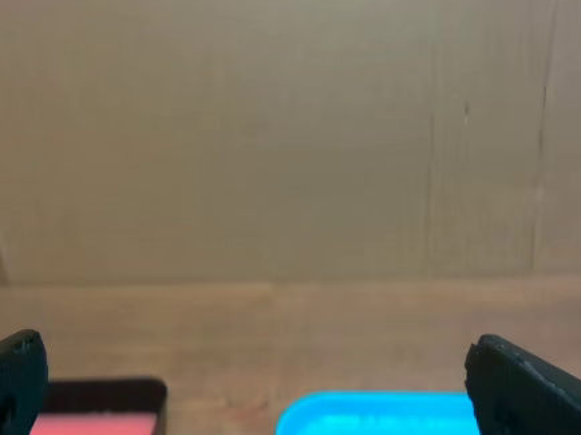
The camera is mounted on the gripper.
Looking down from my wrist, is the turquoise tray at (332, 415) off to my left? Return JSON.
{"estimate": false}

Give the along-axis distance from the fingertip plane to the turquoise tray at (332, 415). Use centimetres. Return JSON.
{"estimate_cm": 18.8}

